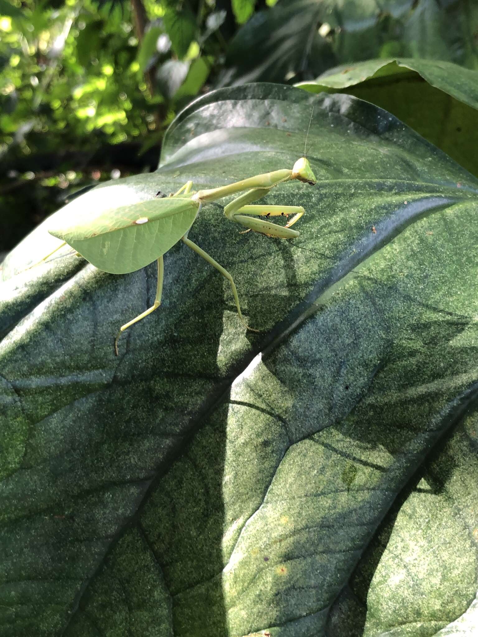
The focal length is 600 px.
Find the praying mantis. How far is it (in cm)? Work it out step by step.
Pixel: (174, 225)
Endpoints: (42, 259), (315, 181)
Size in pixels = sqrt((315 - 42)^2 + (259 - 181)^2) = 284 px
True size ≈ 7.6 cm
Depth = focal length * true size / size in pixels = 600 * 7.6 / 284 = 16.1 cm
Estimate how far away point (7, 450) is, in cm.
14.3
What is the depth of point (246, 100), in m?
0.20
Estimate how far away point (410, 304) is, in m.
0.15
